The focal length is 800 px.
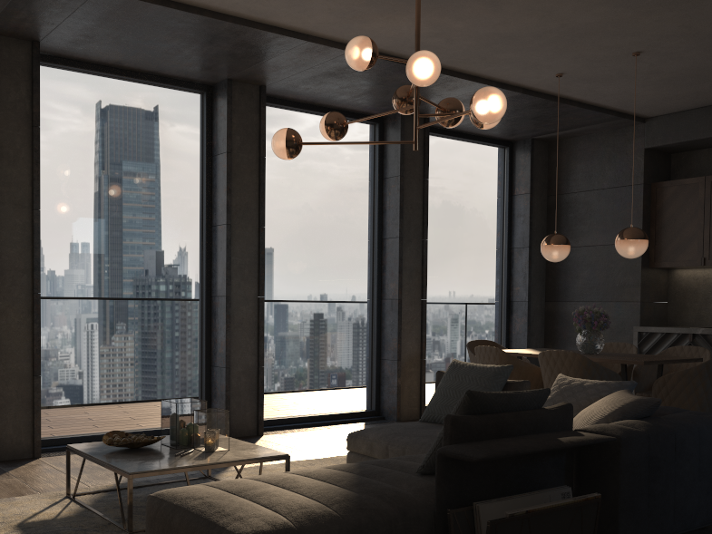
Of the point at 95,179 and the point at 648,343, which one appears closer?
the point at 95,179

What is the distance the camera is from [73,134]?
6.21m

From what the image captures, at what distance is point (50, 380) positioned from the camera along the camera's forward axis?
6.01 meters

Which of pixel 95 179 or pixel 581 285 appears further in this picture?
pixel 581 285

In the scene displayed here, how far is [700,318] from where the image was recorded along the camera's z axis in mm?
8326

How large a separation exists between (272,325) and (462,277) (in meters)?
2.49

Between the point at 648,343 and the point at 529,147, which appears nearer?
the point at 648,343

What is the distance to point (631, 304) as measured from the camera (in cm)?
839

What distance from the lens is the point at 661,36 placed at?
19.5ft

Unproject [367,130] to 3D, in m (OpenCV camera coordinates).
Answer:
(0.11, -1.34, 8.05)

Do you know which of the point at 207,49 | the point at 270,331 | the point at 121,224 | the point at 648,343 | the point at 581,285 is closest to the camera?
the point at 207,49

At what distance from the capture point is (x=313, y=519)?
9.44ft

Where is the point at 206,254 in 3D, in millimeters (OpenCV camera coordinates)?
(-1284, -108, 6845)

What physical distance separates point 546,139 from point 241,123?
3863 millimetres

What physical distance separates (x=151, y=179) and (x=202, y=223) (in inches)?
22.6

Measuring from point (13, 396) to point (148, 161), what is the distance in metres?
2.19

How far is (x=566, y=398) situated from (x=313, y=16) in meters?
2.98

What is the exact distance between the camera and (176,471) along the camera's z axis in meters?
3.88

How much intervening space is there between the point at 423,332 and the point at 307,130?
89.4 inches

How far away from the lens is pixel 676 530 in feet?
12.4

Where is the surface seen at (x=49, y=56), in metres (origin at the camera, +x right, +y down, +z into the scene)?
(-2.31, -1.58, 6.09)

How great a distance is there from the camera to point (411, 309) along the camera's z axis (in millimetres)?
7986

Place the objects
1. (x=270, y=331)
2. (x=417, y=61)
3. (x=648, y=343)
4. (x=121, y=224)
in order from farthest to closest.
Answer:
(x=648, y=343) > (x=270, y=331) > (x=121, y=224) > (x=417, y=61)
